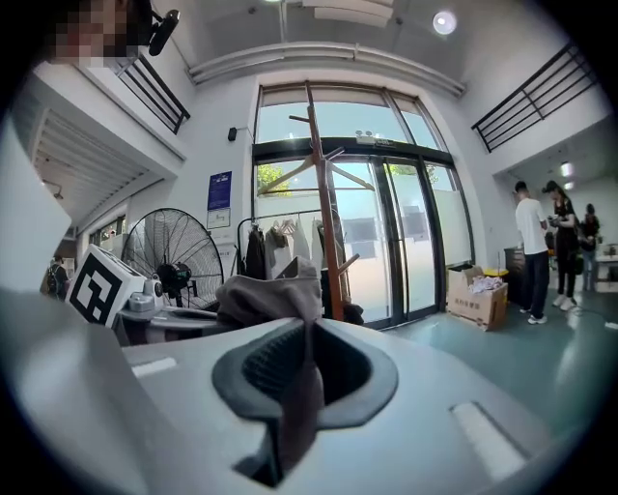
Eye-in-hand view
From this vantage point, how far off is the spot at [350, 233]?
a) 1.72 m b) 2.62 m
a

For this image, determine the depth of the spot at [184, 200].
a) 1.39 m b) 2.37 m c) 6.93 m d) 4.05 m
a

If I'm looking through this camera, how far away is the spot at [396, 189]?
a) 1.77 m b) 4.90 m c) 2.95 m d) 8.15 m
a

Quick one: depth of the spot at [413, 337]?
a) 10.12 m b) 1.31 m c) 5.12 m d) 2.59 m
b

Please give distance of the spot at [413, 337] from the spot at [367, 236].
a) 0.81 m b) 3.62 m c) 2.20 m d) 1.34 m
d

